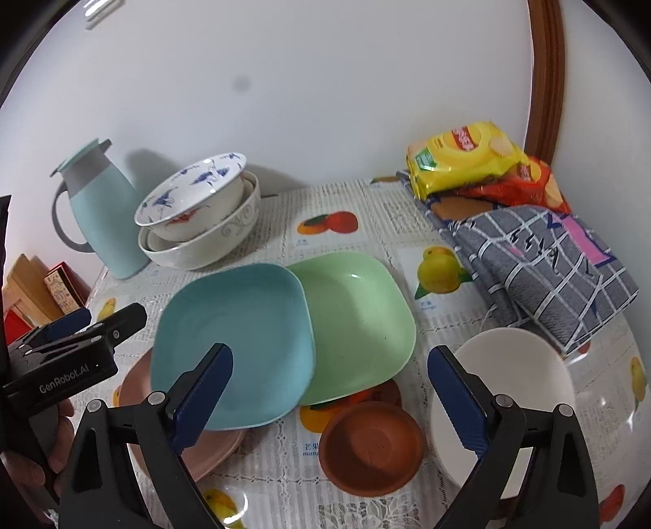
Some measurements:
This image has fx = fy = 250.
Which one is more in the foreground, the stacked bowls at (195,220) or the white bowl at (517,366)?
a: the stacked bowls b: the white bowl
b
From this vantage point, how far off is the cloth at (541,265)?
a: 41 cm b: 21 cm
b
I need to know which is nearer the camera, the point at (426,182) or the point at (297,460).
a: the point at (426,182) b: the point at (297,460)
b
Depth check: is the point at (232,243) in front of the point at (452,200) from the camera's point of view?
a: Yes b: No
a
What's the range from the camera to the point at (169,156)?
a: 18 cm b: 66 cm c: 34 cm
c
What's the depth to the point at (186,341)?
a: 10 cm b: 20 cm c: 5 cm
b
what is distance between the cloth at (541,265) and the white bowl at (517,366)
a: 23 cm b: 8 cm c: 14 cm d: 5 cm
c
What's the camera depth reading for the point at (462,154)?
a: 44 cm b: 29 cm
b
